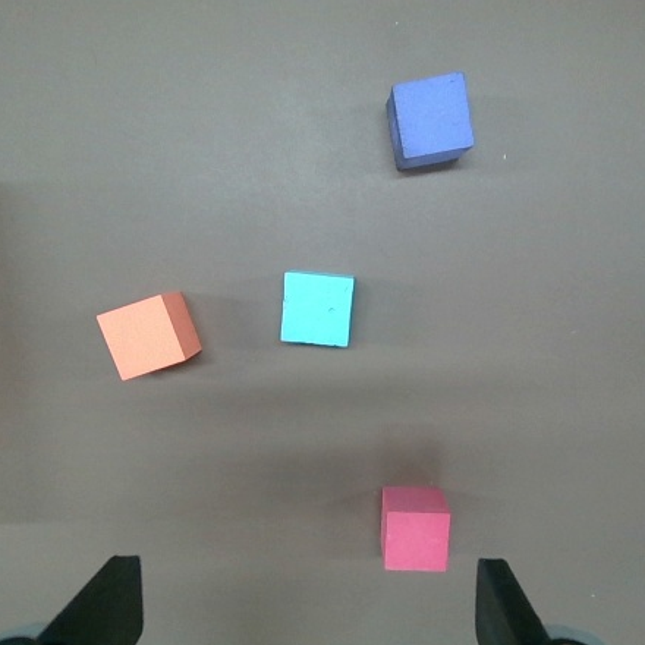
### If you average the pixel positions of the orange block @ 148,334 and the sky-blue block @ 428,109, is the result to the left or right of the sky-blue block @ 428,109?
left

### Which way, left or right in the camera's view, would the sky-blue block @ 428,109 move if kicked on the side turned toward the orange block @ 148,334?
right

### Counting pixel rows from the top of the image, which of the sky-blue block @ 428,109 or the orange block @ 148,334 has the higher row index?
the orange block

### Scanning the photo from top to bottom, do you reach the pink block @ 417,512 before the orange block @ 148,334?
no

